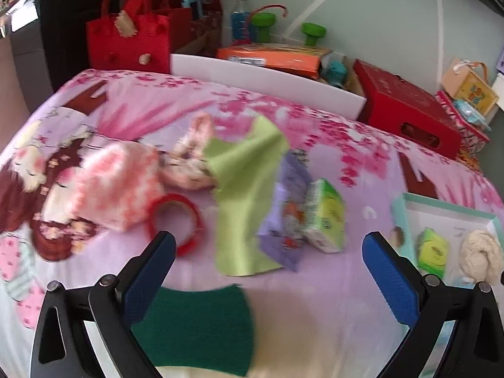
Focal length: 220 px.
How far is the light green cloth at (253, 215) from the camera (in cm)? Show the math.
Physical size ≈ 12.4 cm
Opposite edges: (245, 137), (259, 272)
Size in the image = √((259 - 245)² + (272 - 137)²) = 136 px
Distance from the camera = focal length × physical size / size in the image = 220 × 12.4 / 136 = 20.1 cm
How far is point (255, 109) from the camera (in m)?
0.350
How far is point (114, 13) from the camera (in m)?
0.332
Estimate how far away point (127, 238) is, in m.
0.174
